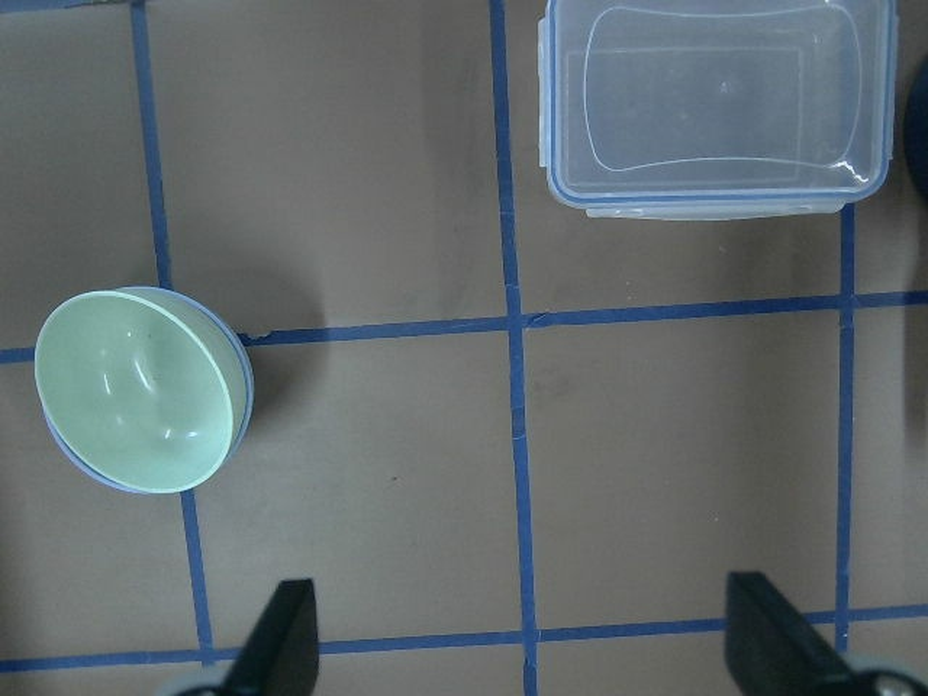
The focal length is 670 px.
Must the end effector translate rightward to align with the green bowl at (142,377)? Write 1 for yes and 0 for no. 0
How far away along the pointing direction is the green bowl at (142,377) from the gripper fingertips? Around 31.6 centimeters to go.
